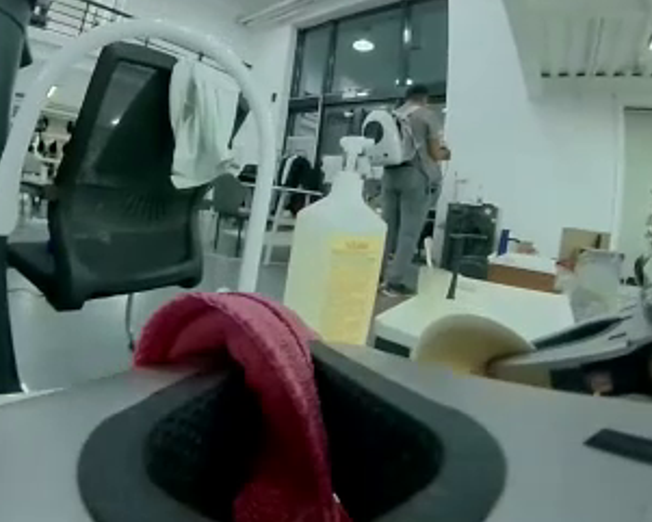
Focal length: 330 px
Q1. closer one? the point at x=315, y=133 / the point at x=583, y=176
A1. the point at x=583, y=176

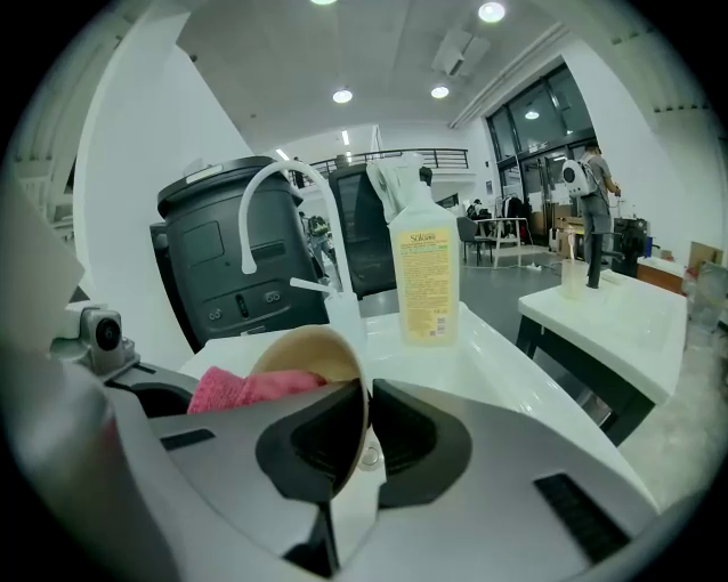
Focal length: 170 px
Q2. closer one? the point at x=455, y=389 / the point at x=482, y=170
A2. the point at x=455, y=389

